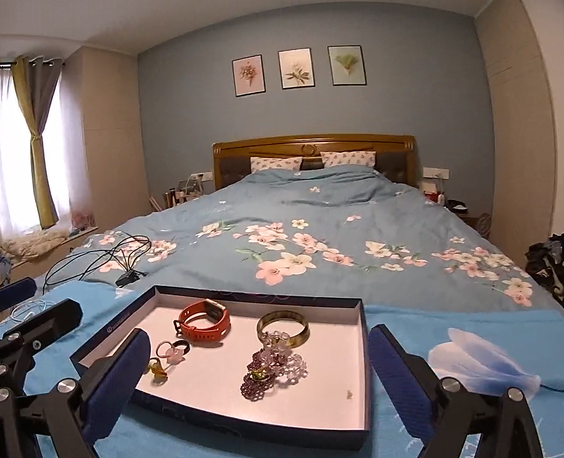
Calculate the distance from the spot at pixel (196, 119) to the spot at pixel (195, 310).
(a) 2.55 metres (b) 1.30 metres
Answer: a
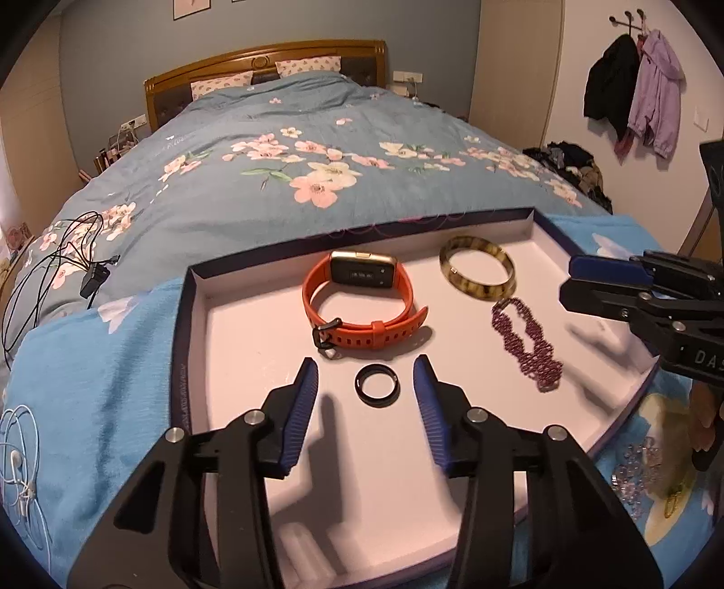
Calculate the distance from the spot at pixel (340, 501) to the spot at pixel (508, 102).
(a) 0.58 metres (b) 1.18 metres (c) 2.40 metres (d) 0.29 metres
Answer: c
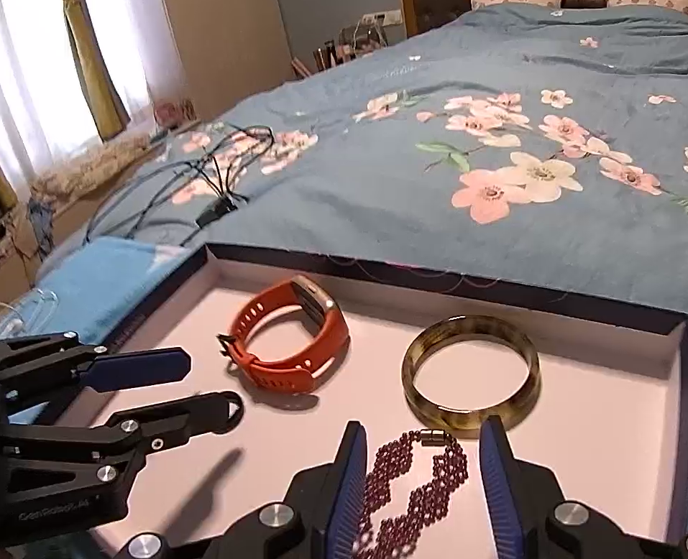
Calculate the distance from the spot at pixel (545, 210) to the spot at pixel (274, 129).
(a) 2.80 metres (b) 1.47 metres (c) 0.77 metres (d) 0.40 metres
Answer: c
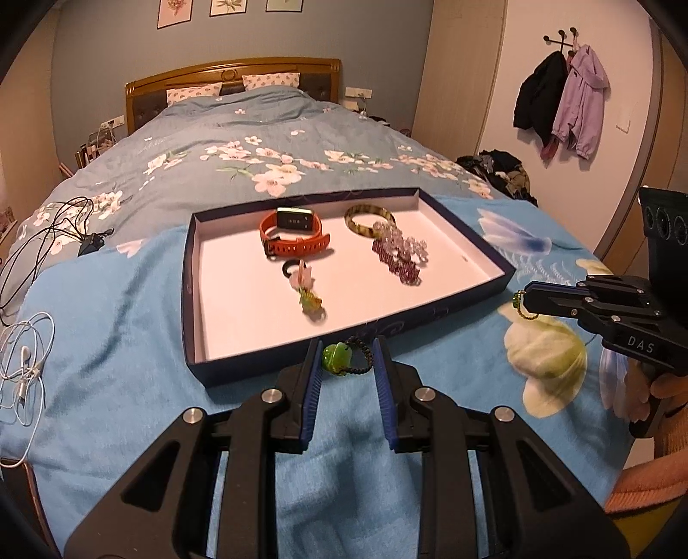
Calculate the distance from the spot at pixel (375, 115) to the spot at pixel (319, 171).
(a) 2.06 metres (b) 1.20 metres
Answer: a
